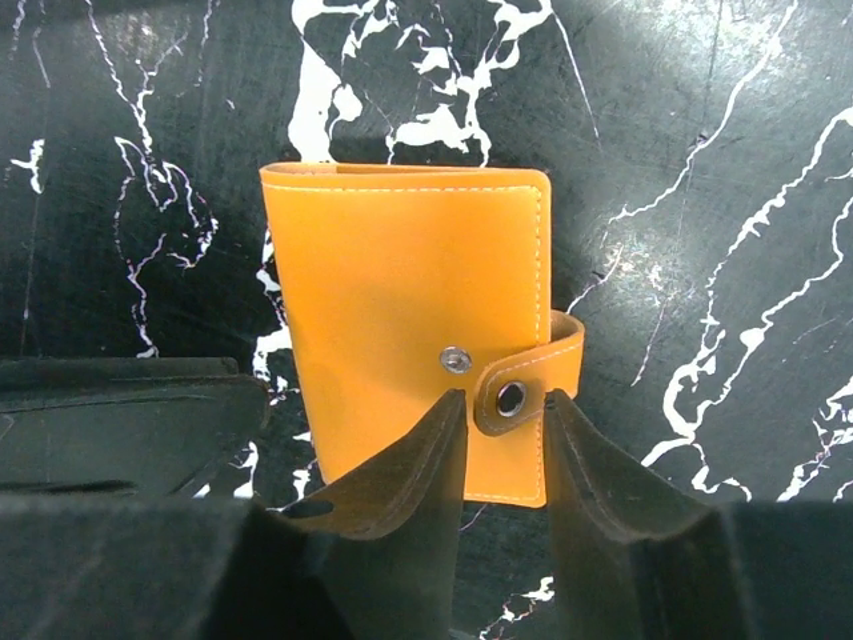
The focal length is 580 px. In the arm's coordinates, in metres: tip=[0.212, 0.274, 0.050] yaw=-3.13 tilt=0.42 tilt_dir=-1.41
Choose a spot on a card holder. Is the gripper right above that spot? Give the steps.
Card holder: at (397, 294)
Where the gripper would land: (503, 395)
Gap right in the image ≈ -0.029 m
Gap up in the image ≈ 0.023 m
Image right, in the arm's axes = (cos(yaw), sin(yaw)) = (cos(-3.13), sin(-3.13)) = (-1.000, -0.012)
Image up, in the arm's axes = (-sin(yaw), cos(yaw)) = (0.012, -1.000)
Move = gap right × image right + gap up × image up = -0.029 × (-1.000, -0.012) + 0.023 × (0.012, -1.000) = (0.029, -0.023) m
New position = tip + move = (0.212, 0.274) + (0.029, -0.023) = (0.241, 0.251) m
Distance to move = √(0.029² + (-0.023)²) = 0.037 m
Lined up (within 0.02 m)? 0.037 ≥ 0.02, so no
